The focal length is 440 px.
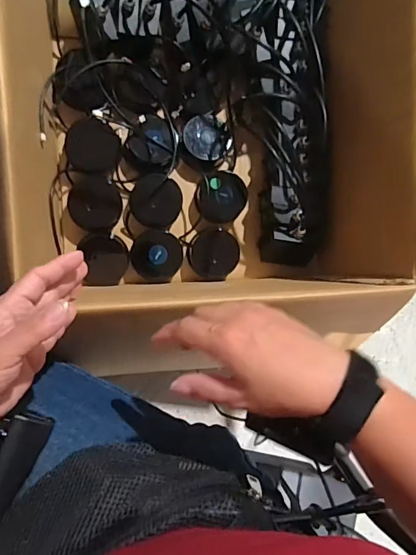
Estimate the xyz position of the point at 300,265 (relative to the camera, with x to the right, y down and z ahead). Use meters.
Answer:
(0.134, -0.018, 0.639)

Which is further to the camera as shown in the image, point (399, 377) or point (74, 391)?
point (399, 377)

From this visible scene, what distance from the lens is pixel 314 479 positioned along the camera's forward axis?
1.882ft

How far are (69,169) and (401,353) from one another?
2.874ft

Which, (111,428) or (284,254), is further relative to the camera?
(284,254)

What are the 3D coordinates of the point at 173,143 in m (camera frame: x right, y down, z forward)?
(-0.047, -0.183, 0.603)

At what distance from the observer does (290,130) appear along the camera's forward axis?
0.605 m

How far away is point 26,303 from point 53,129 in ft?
1.138

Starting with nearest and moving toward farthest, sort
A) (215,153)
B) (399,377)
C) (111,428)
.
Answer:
(111,428) < (215,153) < (399,377)

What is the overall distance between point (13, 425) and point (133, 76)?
46.5 centimetres

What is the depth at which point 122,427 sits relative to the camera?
1.346 feet

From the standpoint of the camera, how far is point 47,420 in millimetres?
332

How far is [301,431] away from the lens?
0.982ft

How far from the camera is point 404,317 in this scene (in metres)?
1.078

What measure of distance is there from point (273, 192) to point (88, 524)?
0.443 meters

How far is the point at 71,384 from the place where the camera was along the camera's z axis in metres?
0.426

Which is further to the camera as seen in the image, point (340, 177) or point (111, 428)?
point (340, 177)

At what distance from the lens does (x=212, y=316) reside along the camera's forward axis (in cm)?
32.1

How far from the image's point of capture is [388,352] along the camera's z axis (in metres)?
1.062

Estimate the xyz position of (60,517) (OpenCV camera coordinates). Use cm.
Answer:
(-10.5, 17.1, 31.8)

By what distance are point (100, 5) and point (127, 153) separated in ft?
0.590

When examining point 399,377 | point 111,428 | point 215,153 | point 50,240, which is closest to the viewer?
point 111,428
